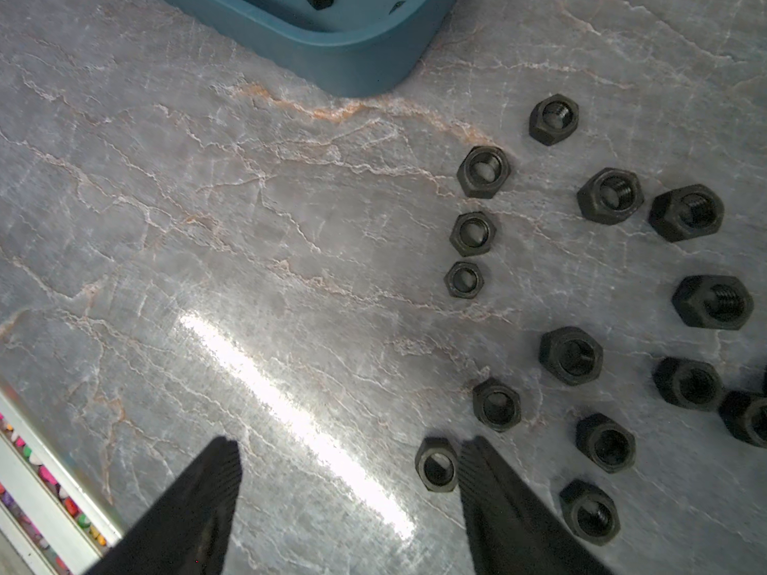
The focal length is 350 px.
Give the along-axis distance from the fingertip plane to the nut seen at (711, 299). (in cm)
7.9 centimeters.
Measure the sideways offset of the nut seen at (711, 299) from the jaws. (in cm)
Right by 17.4 centimeters.
